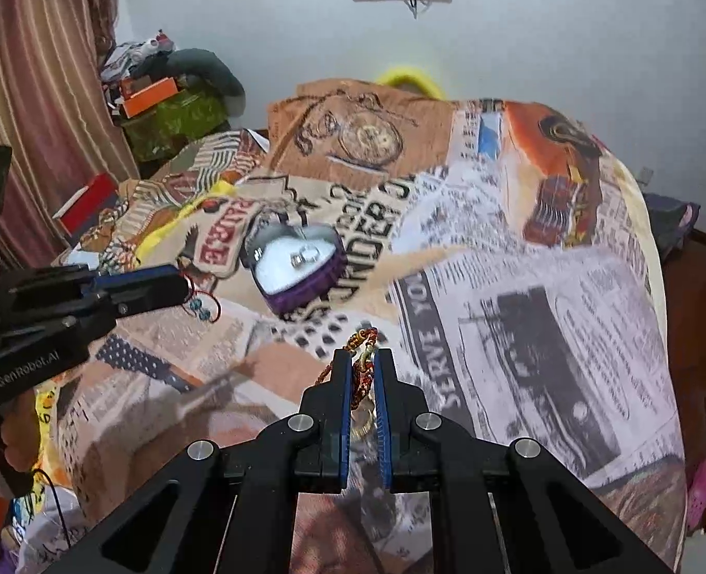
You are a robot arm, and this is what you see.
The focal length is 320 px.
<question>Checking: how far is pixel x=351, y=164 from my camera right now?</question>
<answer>Approximately 55.6 cm.</answer>
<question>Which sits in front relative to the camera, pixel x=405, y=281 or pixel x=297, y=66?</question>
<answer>Pixel x=405, y=281.</answer>
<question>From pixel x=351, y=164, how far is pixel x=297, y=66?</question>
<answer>Approximately 112.4 cm.</answer>
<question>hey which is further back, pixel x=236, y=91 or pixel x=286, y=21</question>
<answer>Pixel x=236, y=91.</answer>
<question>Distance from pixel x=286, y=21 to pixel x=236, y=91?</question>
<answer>Approximately 49.6 cm.</answer>
